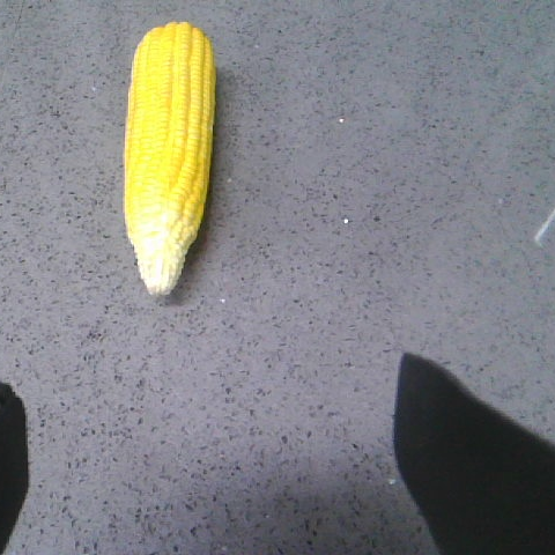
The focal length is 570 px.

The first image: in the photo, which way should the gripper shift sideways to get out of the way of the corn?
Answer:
right
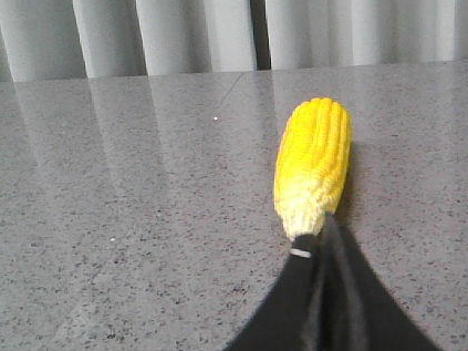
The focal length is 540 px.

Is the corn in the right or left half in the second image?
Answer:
right
